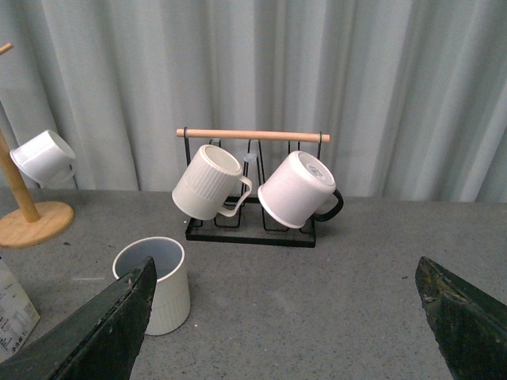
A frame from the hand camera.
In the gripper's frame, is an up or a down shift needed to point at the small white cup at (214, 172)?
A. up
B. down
B
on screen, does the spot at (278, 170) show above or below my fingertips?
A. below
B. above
B
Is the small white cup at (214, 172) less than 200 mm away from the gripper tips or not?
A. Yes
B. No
B
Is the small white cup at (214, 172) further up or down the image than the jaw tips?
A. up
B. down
A
